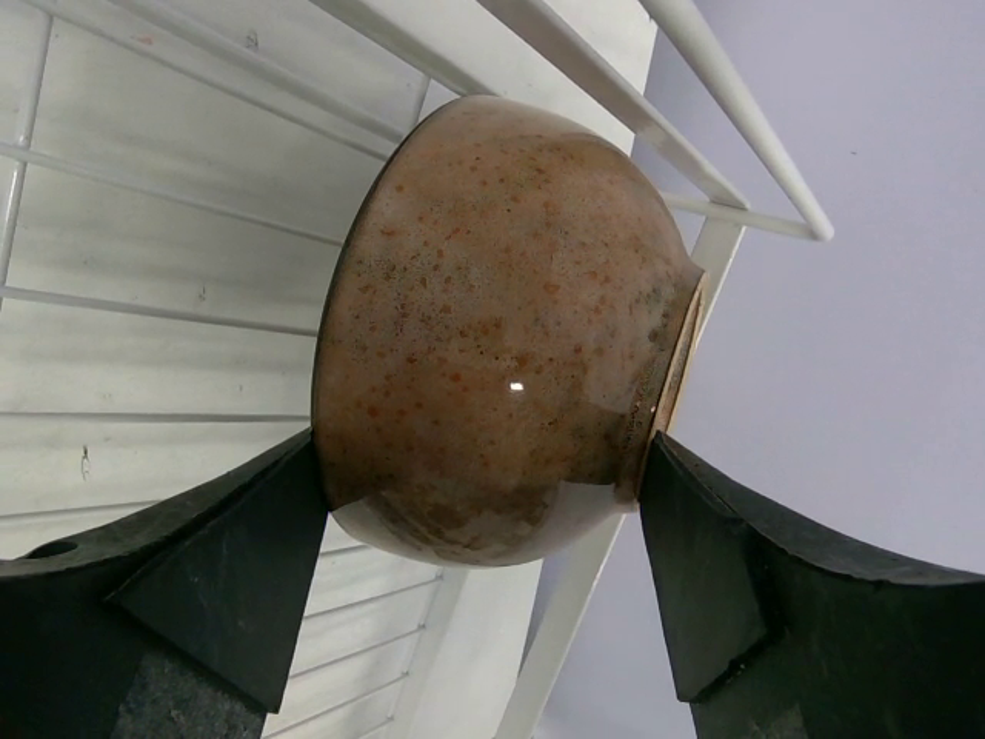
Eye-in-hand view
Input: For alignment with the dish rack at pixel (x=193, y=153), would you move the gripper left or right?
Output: I'd say left.
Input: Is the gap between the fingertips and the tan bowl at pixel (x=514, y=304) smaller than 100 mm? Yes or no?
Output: yes
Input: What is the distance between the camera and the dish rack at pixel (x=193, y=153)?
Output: Somewhere near 173 mm.
